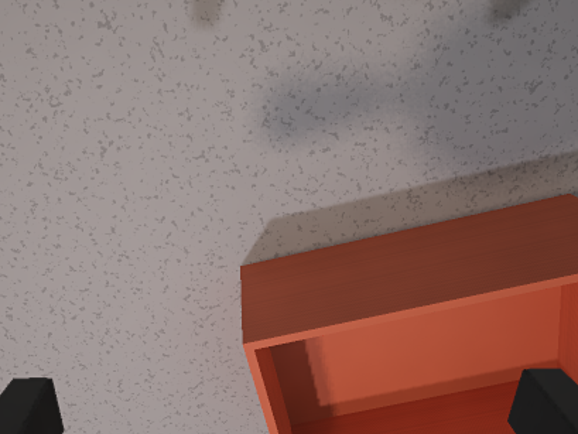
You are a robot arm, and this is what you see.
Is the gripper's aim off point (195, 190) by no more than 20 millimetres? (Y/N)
N
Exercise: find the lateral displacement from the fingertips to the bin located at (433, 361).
115 millimetres to the right
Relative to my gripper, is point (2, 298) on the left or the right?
left
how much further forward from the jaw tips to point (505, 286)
85 millimetres
